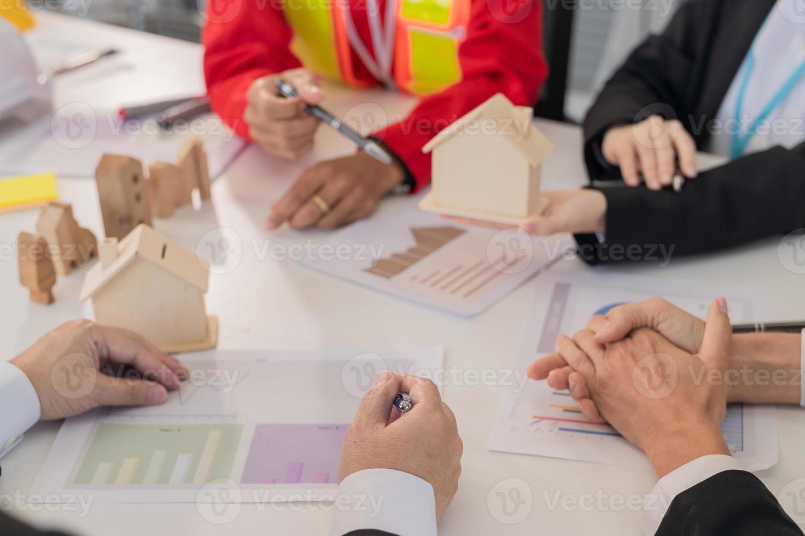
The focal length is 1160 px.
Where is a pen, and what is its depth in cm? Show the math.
Pixel: (337, 124)
Edges: (274, 80), (391, 162)
Apparent size = √((391 - 274)² + (162 - 80)²) = 143 px
Actual size ≈ 13.8 cm
Distance = focal length · actual size / apparent size = 1160 · 13.8 / 143 = 111.9 cm
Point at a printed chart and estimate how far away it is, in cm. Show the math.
Pixel: (561, 413)
Edges: (503, 396), (771, 408)
Apparent size = √((771 - 503)² + (408 - 396)²) = 268 px
Actual size ≈ 20.0 cm
Distance = focal length · actual size / apparent size = 1160 · 20.0 / 268 = 86.6 cm
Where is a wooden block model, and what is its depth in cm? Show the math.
Pixel: (153, 290)
Edges: (98, 249), (216, 337)
Apparent size = √((216 - 98)² + (337 - 249)²) = 147 px
Actual size ≈ 11.6 cm
Distance = focal length · actual size / apparent size = 1160 · 11.6 / 147 = 91.5 cm
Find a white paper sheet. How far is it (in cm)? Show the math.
Pixel: (227, 430)
Edges: (34, 485), (439, 370)
Apparent size = √((439 - 34)² + (485 - 370)²) = 421 px
Actual size ≈ 30.7 cm
Distance = focal length · actual size / apparent size = 1160 · 30.7 / 421 = 84.6 cm
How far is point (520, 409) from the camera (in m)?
0.859
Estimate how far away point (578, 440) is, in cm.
83.2
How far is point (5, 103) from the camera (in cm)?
131.7
